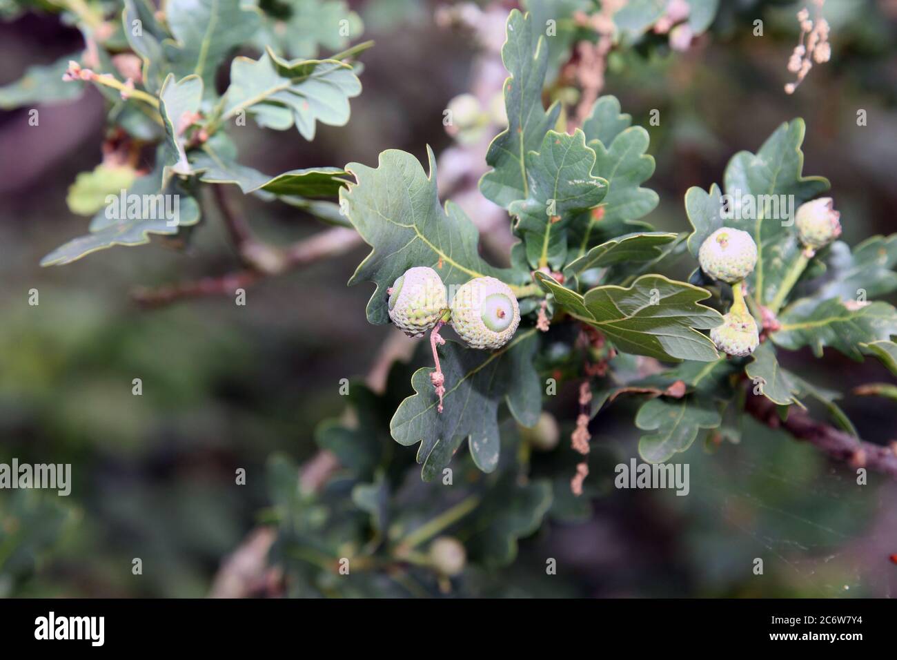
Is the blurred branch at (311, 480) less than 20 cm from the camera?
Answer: No.
